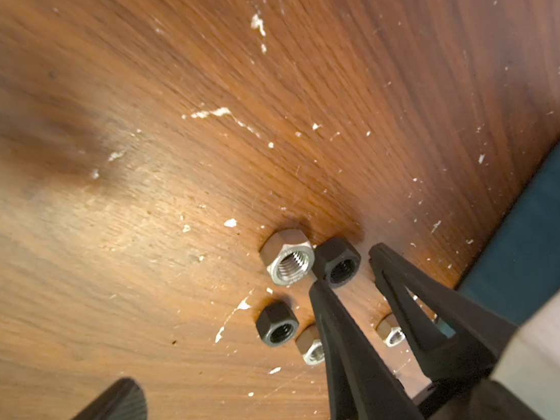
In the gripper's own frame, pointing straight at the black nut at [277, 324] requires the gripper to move down.
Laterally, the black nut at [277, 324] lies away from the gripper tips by 1.4 centimeters left.
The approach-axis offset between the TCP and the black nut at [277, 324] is 7.5 centimeters.
